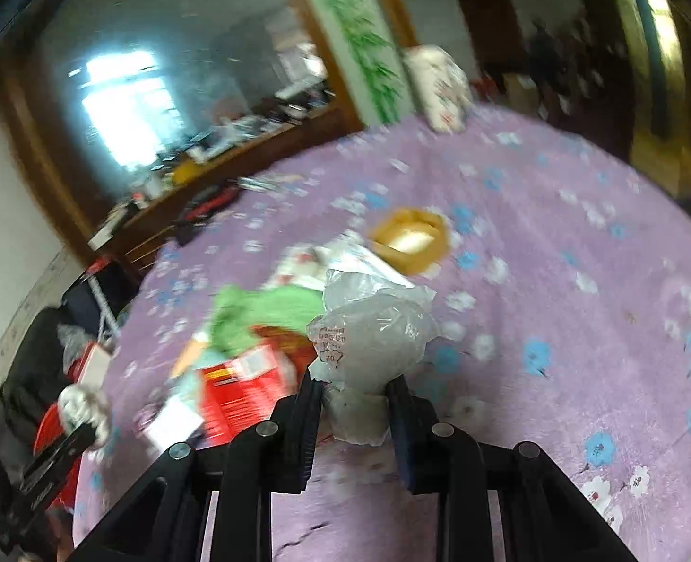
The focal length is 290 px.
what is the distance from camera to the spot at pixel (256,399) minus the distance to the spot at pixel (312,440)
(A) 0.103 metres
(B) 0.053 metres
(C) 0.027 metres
(A)

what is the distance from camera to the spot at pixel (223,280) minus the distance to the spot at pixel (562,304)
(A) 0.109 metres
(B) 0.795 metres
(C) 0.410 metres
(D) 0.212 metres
(D)

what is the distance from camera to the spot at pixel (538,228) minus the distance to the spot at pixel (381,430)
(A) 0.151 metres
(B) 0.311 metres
(A)

